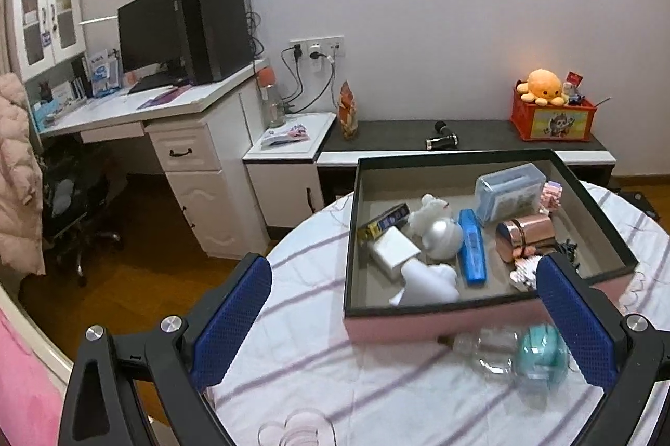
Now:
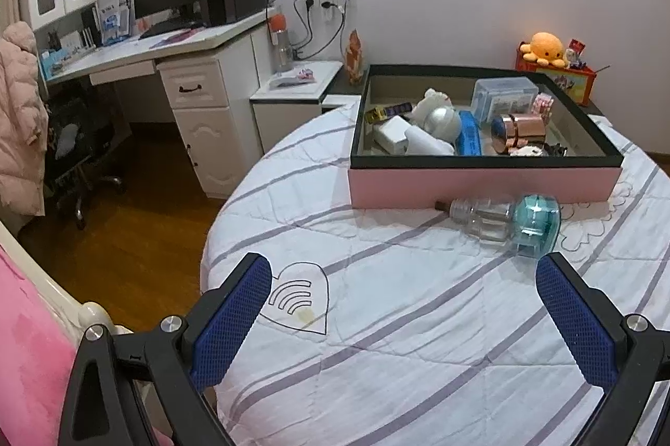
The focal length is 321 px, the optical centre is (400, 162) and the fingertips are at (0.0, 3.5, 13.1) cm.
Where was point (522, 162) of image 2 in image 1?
[527, 296]
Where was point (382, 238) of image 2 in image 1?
[385, 380]
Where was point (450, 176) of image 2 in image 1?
[452, 318]
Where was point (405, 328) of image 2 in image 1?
out of view
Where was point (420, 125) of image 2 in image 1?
[418, 243]
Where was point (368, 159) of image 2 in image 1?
[363, 311]
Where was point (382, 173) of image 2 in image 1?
[378, 321]
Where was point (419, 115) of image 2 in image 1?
[417, 228]
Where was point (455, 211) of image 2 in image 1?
[459, 347]
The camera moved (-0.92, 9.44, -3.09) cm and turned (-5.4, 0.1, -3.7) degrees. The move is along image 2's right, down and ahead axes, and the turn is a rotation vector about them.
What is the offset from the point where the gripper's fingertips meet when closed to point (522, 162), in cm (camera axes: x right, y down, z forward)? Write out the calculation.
Same point in image 1: (527, 296)
Lens distortion: too large to triangulate
Estimated depth ≈ 27.3 cm
Right of the camera ≈ 10.9 cm
Down from the camera ≈ 0.0 cm
Offset = (right, down, depth) - fingertips = (10.9, 0.0, 27.3) - (0.0, 3.5, 13.1) = (10.9, -3.5, 14.2) cm
Between the fingers? no
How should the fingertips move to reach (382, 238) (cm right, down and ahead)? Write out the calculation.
Same point in image 1: (385, 380)
Lens distortion: too large to triangulate
Estimated depth ≈ 26.8 cm
Right of the camera = (x - centre x) × depth / focal length = (382 - 400) × 26.8 / 321 = -1.5 cm
Down from the camera = (y - centre y) × depth / focal length = (238 - 162) × 26.8 / 321 = 6.3 cm
Offset = (right, down, depth) - fingertips = (-1.5, 6.3, 26.8) - (0.0, 3.5, 13.1) = (-1.5, 2.8, 13.7) cm
Between the fingers? no
